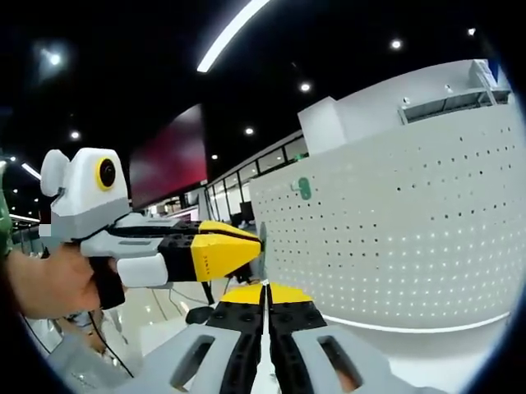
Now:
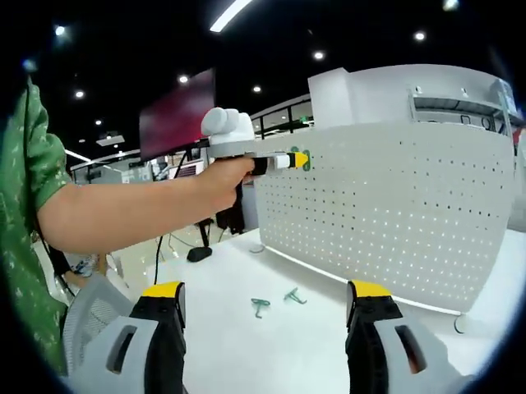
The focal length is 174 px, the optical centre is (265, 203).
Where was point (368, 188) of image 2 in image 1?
[405, 214]
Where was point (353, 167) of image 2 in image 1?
[383, 191]
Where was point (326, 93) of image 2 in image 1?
[317, 125]
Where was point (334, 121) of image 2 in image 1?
[329, 152]
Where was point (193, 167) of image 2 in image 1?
[188, 216]
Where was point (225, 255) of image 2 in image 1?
hidden
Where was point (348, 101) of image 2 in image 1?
[340, 129]
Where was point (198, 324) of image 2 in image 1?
out of view
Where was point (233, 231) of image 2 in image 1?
[239, 280]
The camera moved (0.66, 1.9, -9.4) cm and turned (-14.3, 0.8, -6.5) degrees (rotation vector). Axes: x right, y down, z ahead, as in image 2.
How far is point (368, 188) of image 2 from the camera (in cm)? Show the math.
Same point in image 1: (405, 214)
Lens distortion: too large to triangulate
Depth ~ 29.8 cm
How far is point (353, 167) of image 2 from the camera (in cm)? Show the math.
Same point in image 1: (383, 191)
Lens distortion: too large to triangulate
Depth ~ 31.3 cm
